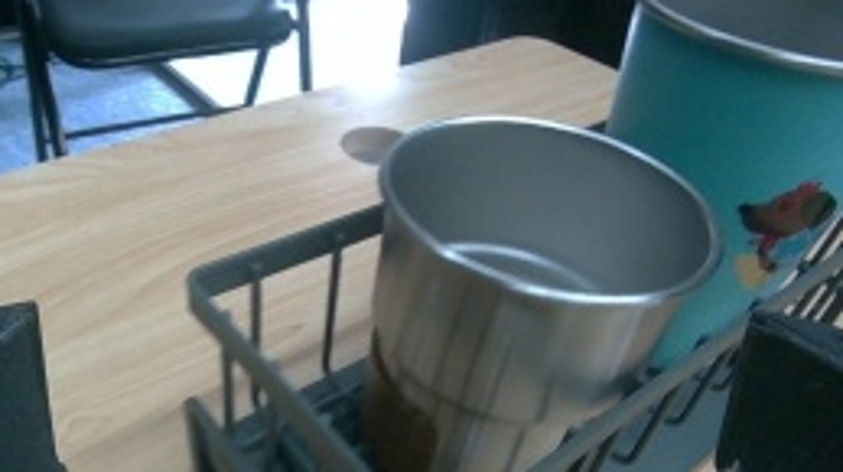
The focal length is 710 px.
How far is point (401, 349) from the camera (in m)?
0.169
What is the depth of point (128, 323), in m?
0.310
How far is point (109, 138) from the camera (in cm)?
158.1
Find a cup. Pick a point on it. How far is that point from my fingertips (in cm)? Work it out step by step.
Where the fingertips would meet: at (379, 359), depth ≈ 11.4 cm
Cup: at (792, 63), depth ≈ 16.1 cm
Ahead = object depth − fingertip depth = 16.1 − 11.4 = 4.7 cm
Right of the fingertips ≈ 9.9 cm
Down from the fingertips ≈ -6.5 cm
Distance = √(ahead² + right² + down²) = √(4.7² + 9.9² + (-6.5)²) = 12.7 cm
